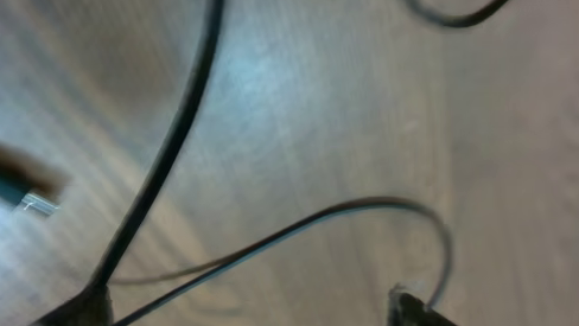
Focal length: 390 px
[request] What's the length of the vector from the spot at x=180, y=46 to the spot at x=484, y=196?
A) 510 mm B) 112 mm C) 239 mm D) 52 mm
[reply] C
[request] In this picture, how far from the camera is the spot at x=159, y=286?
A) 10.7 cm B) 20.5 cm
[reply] B
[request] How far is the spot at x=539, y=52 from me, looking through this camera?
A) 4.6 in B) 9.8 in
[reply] B
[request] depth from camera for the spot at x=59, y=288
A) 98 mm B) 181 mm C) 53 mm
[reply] B
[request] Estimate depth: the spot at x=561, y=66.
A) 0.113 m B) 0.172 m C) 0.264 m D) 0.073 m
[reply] C
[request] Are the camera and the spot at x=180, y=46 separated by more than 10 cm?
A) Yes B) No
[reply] A
